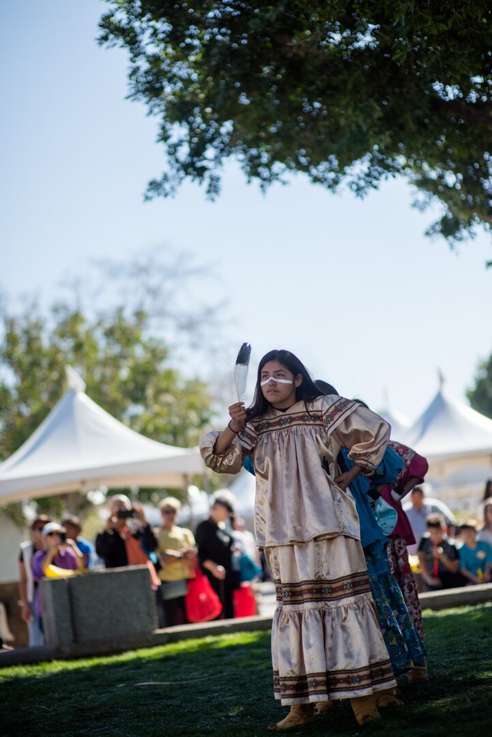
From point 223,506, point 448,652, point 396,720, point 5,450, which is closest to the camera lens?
point 396,720

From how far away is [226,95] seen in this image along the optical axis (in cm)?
948

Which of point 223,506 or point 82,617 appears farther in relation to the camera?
point 223,506

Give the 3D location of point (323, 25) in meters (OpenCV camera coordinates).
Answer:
(0.67, -2.98, 8.02)

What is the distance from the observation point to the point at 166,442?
91.4 feet

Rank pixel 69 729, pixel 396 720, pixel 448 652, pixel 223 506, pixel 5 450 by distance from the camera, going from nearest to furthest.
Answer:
pixel 396 720, pixel 69 729, pixel 448 652, pixel 223 506, pixel 5 450

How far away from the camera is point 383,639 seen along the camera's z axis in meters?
5.14

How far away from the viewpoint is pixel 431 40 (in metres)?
7.75

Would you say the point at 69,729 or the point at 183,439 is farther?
the point at 183,439

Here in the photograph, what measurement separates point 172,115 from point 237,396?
546cm

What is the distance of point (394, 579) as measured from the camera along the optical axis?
5.64 metres

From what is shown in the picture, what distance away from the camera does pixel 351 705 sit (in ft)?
16.1

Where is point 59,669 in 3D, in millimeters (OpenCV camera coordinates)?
(-1697, 2745, 8391)

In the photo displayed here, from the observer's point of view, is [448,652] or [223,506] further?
[223,506]

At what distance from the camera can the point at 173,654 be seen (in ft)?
28.6

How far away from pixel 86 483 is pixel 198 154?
6541mm

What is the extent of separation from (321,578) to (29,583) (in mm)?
6733

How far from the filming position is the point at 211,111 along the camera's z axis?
9844 mm

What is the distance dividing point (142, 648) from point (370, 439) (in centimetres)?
537

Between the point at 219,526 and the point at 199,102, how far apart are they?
195 inches

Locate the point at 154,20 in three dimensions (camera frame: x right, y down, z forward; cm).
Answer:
(-88, -335, 884)

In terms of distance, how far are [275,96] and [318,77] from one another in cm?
63

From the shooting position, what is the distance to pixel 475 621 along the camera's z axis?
8.08 m
